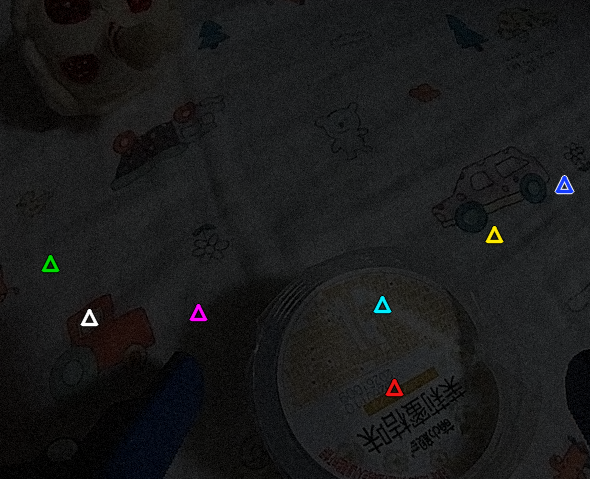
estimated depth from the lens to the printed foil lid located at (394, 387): 10.0 centimeters.
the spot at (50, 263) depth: 15.9 centimeters.
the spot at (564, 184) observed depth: 15.5 centimeters.
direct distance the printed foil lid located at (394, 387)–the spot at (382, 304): 2.1 centimeters.
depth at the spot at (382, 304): 11.0 centimeters.
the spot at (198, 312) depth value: 14.5 centimeters.
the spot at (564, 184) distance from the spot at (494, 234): 4.1 centimeters.
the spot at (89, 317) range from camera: 14.8 centimeters.
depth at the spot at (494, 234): 14.8 centimeters.
